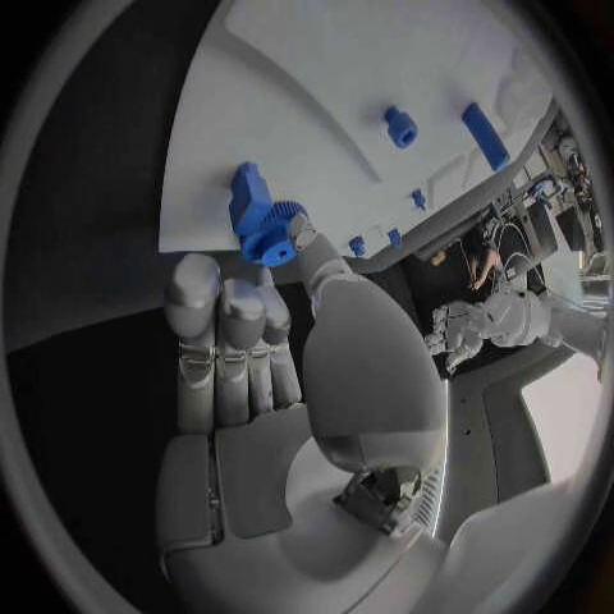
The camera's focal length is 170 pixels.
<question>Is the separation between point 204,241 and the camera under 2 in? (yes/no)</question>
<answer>No.</answer>
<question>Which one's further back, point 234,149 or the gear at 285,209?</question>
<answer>The gear at 285,209.</answer>
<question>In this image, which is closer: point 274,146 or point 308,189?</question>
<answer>Point 274,146.</answer>
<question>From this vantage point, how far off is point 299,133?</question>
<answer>Around 2.7 in.</answer>
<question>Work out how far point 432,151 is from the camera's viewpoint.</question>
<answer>Around 3.9 in.</answer>
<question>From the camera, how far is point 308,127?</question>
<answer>Around 2.7 in.</answer>
